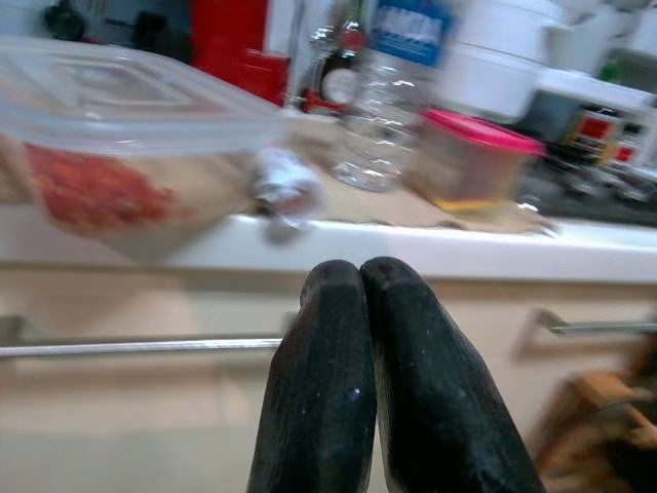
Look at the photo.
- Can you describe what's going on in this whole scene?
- A pair of closed black gripper fingers points toward what looks like a kitchen counter with cream drawers below it. Plastic containers, a bottle and a crumpled silvery item sit on the counter, with more bottles and white tubs behind them. The picture is rather blurry, as if the camera was moving.
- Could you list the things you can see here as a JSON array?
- ["clear plastic container with red contents", "crumpled silver foil-like item", "clear plastic bottle with blue label", "clear container with pink lid", "white countertop", "drawers", "metal handles", "white buckets or tubs", "bottles in the background", "black gripper fingers"]
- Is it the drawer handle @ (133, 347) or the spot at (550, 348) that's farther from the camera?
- the spot at (550, 348)
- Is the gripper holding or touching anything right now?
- Nothing that can be seen
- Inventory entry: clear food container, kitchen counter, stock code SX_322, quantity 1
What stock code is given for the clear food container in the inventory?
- The stock code given is SX_322.
